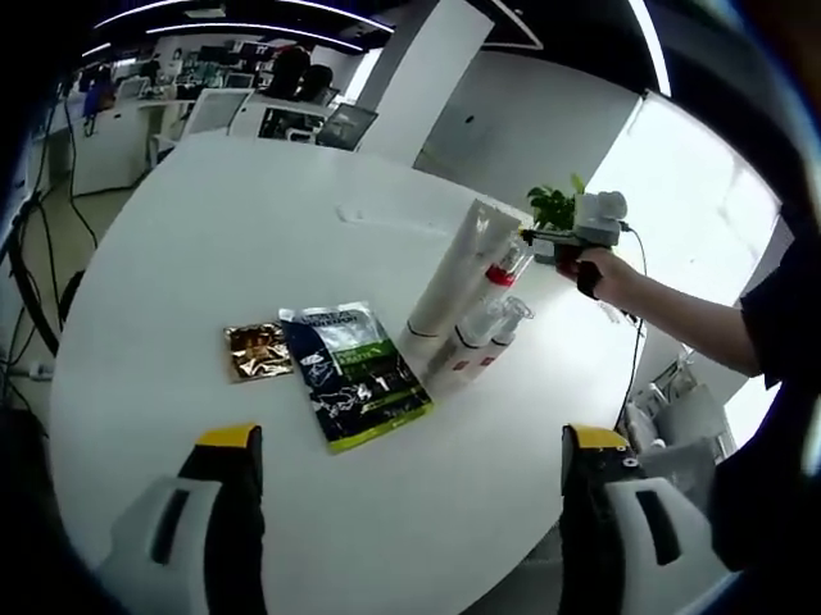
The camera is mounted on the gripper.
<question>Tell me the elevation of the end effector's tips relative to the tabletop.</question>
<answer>To bring its tips level with the tabletop, the hand must descend 11.7 centimetres.</answer>
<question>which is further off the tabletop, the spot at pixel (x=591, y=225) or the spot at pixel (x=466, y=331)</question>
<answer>The one that's higher is the spot at pixel (x=591, y=225).</answer>
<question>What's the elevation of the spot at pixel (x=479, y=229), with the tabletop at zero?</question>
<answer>Relative to the tabletop, the height of the spot at pixel (x=479, y=229) is 16.5 centimetres.</answer>
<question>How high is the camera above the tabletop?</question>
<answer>The lens's height over the tabletop is 22.6 centimetres.</answer>
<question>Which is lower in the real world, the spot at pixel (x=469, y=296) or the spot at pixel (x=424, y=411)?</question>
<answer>The one that's lower is the spot at pixel (x=424, y=411).</answer>
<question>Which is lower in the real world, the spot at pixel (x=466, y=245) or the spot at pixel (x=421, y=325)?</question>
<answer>The one that's lower is the spot at pixel (x=421, y=325).</answer>
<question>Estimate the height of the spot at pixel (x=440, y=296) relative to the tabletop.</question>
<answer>The spot at pixel (x=440, y=296) is 8.8 centimetres above the tabletop.</answer>
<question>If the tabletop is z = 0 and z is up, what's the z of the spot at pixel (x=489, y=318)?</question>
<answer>Relative to the tabletop, the height of the spot at pixel (x=489, y=318) is 11.2 centimetres.</answer>
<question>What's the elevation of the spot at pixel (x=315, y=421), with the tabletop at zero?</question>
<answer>The spot at pixel (x=315, y=421) is 0.0 centimetres above the tabletop.</answer>
